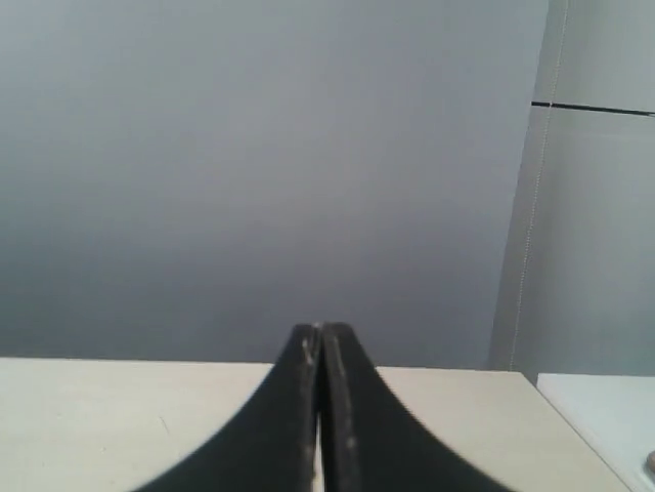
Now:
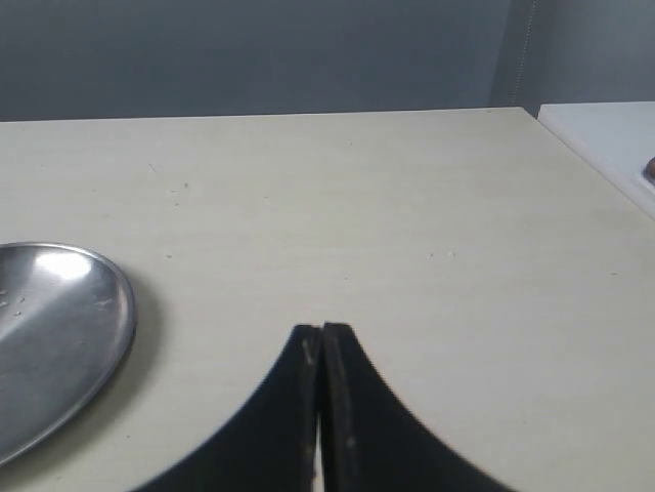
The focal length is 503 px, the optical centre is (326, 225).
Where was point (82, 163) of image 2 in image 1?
[98, 410]
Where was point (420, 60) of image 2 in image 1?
[424, 310]
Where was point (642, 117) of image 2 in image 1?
[637, 395]
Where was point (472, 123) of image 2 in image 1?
[474, 388]
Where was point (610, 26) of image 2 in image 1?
[598, 291]
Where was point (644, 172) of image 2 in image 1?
[644, 466]
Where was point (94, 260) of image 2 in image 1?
out of view
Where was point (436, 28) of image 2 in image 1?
[438, 283]
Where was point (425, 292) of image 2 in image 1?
out of view
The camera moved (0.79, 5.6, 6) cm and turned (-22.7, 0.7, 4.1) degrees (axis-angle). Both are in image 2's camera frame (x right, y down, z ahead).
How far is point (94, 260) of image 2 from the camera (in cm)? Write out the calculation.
Match in image 1: out of view, so can't triangulate
Depth by eye ≈ 38.4 cm
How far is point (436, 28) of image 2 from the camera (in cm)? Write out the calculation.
Match in image 1: (438, 283)
Lens distortion: small
With the camera's turn undone = (438, 283) rotated by (22.7, -0.7, -4.1) degrees = (432, 71)
Disparity in y = 71 - 28 = 43 px
Pixels from centre = 71 - 225 = -154 px
Depth = (focal length × move down - pixels from centre × move ahead) / disparity = (503 × 5.6 - (-154) × 6) / 43 = (2816.8 - (-924)) / 43 = 3740.8 / 43 = 87.0 cm
